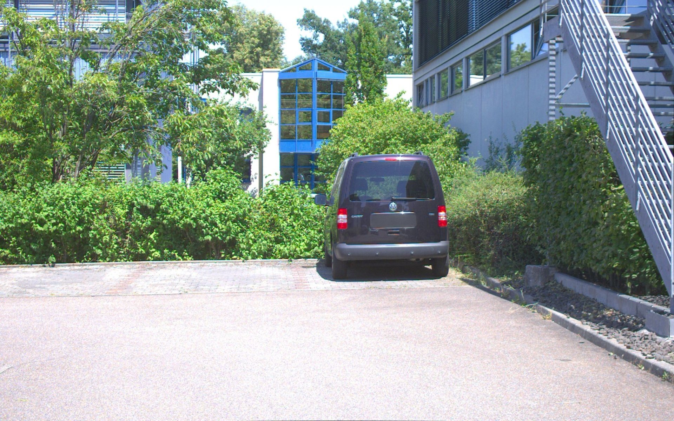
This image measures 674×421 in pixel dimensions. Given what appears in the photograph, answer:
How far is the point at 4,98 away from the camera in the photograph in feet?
72.4

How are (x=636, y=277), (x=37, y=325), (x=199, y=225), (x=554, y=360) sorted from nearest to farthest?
(x=554, y=360) < (x=636, y=277) < (x=37, y=325) < (x=199, y=225)

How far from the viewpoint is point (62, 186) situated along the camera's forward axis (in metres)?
21.7

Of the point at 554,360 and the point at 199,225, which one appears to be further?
the point at 199,225

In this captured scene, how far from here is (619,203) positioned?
1251 cm

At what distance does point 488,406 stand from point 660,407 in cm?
118

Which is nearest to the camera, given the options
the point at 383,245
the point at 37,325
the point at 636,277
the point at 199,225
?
the point at 636,277

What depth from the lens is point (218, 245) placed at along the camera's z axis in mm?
22017

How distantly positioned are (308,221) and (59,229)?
174 inches

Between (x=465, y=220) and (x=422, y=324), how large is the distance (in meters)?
7.80

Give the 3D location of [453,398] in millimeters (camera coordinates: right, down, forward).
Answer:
(859, 1383, 8724)

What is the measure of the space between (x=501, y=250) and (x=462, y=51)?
2051cm

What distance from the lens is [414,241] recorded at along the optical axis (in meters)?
17.3

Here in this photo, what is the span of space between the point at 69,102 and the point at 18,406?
45.2 ft

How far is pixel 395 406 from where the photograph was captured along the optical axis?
8374 mm

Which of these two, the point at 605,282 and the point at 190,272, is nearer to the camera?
the point at 605,282

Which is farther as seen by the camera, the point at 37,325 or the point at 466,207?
the point at 466,207

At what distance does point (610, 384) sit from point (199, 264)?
12609 mm

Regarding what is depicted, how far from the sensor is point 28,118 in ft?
73.9

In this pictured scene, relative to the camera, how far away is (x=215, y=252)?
2213cm

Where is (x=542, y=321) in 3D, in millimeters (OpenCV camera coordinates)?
(2242, 1230, 12947)

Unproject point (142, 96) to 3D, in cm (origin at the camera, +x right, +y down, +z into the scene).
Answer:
(-380, -216, 2377)

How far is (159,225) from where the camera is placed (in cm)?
2139
